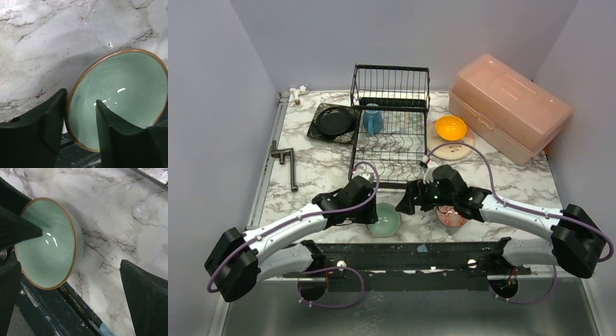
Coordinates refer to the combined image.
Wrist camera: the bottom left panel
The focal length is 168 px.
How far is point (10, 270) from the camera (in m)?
0.122
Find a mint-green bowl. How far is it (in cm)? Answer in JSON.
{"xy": [50, 249], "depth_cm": 26.8}
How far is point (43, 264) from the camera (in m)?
0.257
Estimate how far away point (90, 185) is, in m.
0.241
